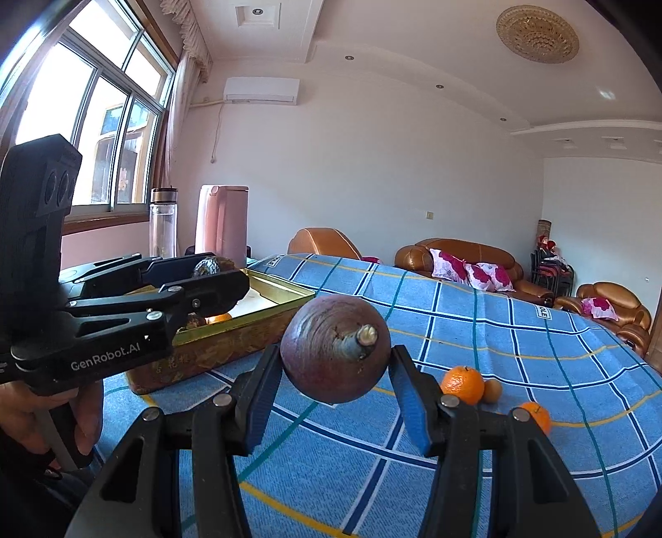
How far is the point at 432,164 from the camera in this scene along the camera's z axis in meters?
2.699

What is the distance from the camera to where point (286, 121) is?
2246mm

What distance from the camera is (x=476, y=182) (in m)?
2.868

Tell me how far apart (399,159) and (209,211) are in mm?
2703

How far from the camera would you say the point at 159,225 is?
0.430m

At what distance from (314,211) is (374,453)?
102.72 inches

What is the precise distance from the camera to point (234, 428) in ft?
0.216

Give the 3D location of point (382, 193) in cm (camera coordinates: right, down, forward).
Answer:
(54.7, -102.8, 268.3)

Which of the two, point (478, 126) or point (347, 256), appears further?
point (478, 126)

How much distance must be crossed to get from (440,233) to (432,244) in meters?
0.324

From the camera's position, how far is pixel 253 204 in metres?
2.444

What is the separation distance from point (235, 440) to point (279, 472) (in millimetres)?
112

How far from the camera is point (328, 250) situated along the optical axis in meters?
1.502

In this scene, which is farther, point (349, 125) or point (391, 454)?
point (349, 125)

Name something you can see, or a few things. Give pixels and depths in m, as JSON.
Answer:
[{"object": "short stem", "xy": [359, 341], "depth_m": 0.090}, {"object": "small brown fruit", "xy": [492, 390], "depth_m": 0.207}, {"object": "tray", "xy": [231, 342], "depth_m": 0.260}]

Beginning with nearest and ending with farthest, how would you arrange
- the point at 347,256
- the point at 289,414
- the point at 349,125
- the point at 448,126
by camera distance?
the point at 289,414 < the point at 347,256 < the point at 349,125 < the point at 448,126

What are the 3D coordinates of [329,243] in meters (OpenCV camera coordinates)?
(-0.025, -0.257, 1.552)

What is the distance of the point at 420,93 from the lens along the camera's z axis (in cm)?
238.9
